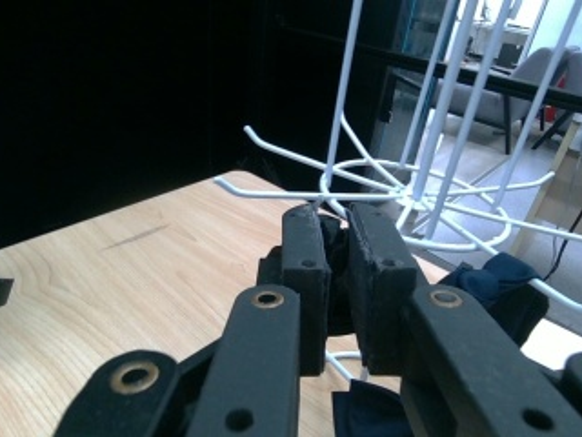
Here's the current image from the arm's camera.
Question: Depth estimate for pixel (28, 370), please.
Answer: 32.5 cm

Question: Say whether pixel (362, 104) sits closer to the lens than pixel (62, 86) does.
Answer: no

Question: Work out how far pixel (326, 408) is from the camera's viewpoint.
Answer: 32.1 cm

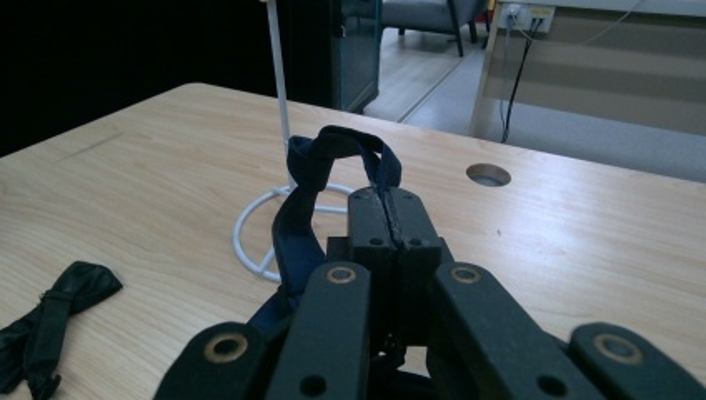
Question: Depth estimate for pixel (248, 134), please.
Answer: 49.4 cm

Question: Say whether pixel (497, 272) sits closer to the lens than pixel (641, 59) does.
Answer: yes

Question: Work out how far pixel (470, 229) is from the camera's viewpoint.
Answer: 34.0 cm

